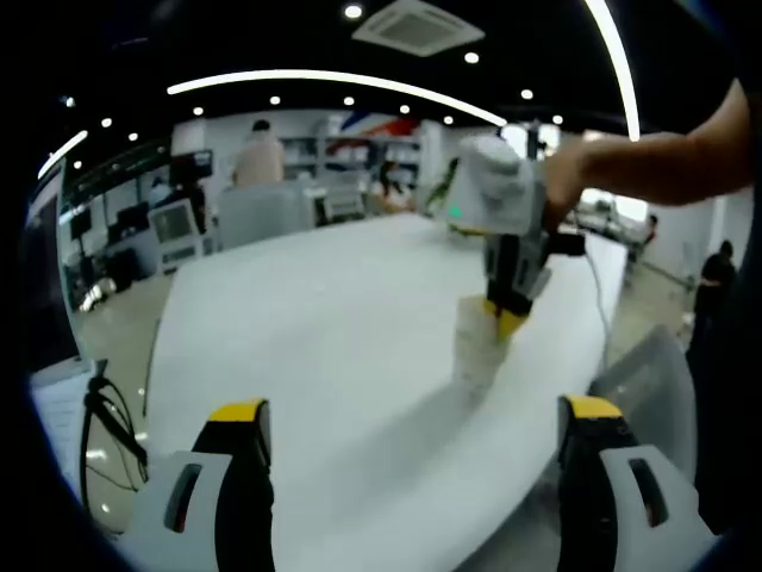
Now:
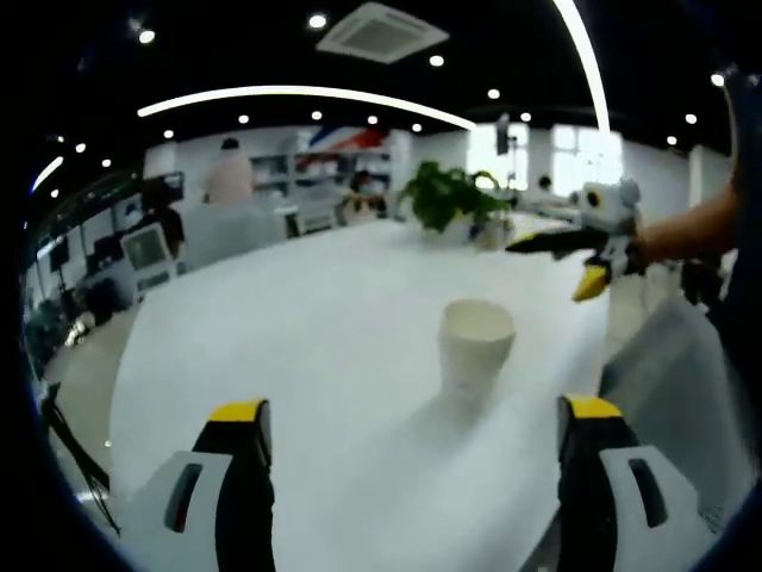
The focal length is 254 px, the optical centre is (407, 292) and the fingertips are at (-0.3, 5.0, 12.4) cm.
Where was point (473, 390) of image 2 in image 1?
[477, 381]
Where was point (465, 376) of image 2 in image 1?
[470, 368]
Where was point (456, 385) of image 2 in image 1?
[462, 376]
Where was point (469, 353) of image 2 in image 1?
[476, 346]
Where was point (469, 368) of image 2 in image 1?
[475, 361]
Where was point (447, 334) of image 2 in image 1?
[457, 327]
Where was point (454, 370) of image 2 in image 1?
[460, 361]
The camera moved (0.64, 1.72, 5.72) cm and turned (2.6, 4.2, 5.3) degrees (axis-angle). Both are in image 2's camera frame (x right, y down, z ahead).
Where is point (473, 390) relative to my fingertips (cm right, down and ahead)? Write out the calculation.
Match in image 1: (477, 381)
Lens distortion: small
Corrected for the turn = (477, 381) rotated by (-2.6, -4.2, -5.3) degrees = (467, 386)
Disparity in x = 467 − 473 = -6 px, too small to triangulate
Depth ≈ 22.3 cm
Right of the camera ≈ 6.2 cm
Down from the camera ≈ 9.2 cm
From the fingertips = (right, down, depth) − fingertips = (6.2, 9.2, 22.3) − (-0.3, 5.0, 12.4) = (6.5, 4.2, 9.9) cm
Between the fingers? no
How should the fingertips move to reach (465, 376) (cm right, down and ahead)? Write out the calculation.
Match in image 1: (470, 368)
Lens distortion: small
Corrected for the turn = (470, 368) rotated by (-2.6, -4.2, -5.3) degrees = (459, 374)
Disparity in x = 459 − 465 = -6 px, too small to triangulate
Depth ≈ 21.5 cm
Right of the camera ≈ 5.2 cm
Down from the camera ≈ 7.5 cm
From the fingertips = (right, down, depth) − fingertips = (5.2, 7.5, 21.5) − (-0.3, 5.0, 12.4) = (5.5, 2.5, 9.1) cm
Between the fingers? no
